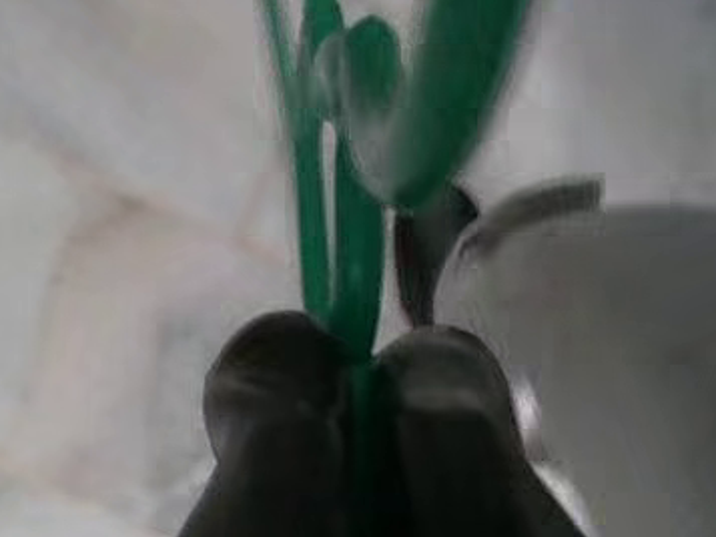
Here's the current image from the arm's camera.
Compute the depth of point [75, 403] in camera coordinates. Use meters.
0.623m
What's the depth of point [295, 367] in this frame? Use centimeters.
8.6cm
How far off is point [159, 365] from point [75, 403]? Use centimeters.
7.7cm
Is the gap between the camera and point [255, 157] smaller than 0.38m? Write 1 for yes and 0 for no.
0
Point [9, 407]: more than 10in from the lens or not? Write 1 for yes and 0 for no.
1
